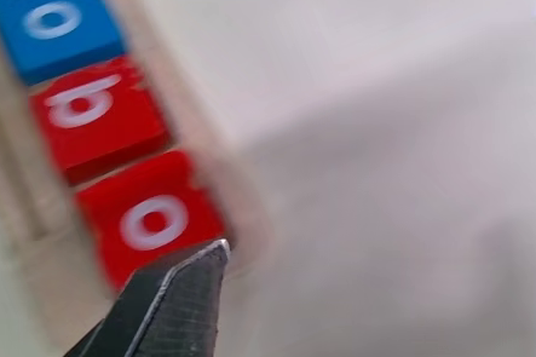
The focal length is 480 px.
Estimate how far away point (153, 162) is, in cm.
12.8
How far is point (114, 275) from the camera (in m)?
0.114
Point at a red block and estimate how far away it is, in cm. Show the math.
Position in the image: (99, 121)
Edge pixels: (48, 140), (150, 96)
Size in the image = √((150 - 48)² + (140 - 96)²) = 111 px
Actual size ≈ 2.9 cm
Distance = focal length × actual size / size in the image = 480 × 2.9 / 111 = 12.5 cm
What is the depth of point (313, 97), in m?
0.157
